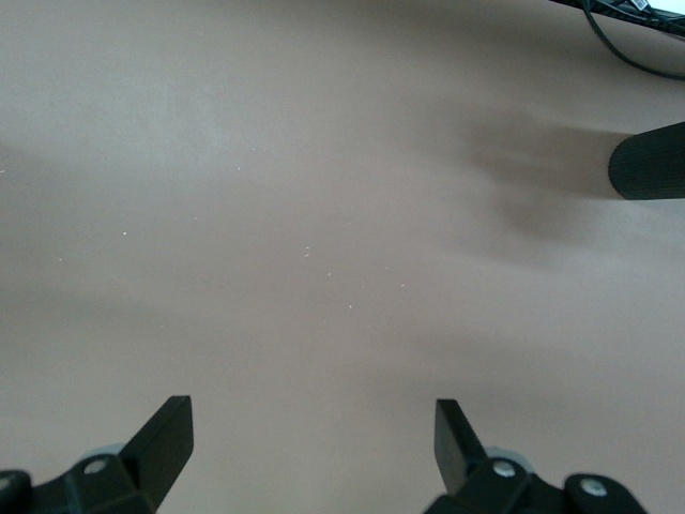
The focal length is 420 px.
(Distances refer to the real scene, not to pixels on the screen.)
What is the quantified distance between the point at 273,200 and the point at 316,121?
0.128 metres

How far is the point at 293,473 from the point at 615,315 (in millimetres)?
558

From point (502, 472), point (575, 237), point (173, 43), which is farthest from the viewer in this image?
point (575, 237)

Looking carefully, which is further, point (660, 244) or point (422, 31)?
point (660, 244)

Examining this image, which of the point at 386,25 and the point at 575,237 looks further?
the point at 575,237

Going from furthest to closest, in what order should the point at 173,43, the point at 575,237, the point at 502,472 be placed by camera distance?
1. the point at 575,237
2. the point at 173,43
3. the point at 502,472

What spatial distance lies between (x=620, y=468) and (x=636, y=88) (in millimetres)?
590

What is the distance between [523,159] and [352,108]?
25.9cm

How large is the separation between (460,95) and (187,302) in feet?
1.631

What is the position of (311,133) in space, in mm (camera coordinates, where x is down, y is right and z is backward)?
(-178, -47, -589)

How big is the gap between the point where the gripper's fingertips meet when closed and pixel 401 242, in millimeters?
464

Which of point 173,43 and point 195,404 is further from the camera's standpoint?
point 195,404

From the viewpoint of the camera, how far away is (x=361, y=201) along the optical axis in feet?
1.974

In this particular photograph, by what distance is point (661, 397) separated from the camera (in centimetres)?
65.1

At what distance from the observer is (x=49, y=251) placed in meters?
0.596

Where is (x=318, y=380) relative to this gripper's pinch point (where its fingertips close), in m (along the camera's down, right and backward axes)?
(0.126, -0.030, -0.467)

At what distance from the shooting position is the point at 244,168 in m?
0.591

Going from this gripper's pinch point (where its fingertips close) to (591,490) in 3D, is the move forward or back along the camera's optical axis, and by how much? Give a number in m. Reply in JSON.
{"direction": "back", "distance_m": 0.070}

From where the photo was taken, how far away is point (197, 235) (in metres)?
0.600

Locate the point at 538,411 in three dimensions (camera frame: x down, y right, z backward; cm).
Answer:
(24.1, 30.5, -64.7)

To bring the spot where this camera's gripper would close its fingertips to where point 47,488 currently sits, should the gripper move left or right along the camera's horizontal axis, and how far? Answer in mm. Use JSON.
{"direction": "left", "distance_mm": 65}

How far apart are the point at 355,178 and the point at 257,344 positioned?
0.939ft

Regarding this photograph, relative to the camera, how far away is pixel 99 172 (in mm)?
586

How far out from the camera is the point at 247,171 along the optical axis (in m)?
0.592

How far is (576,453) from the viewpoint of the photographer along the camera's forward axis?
657 millimetres

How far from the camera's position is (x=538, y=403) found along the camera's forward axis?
2.119 ft

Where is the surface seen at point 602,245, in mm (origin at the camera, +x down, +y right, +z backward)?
(-19, 387, -620)
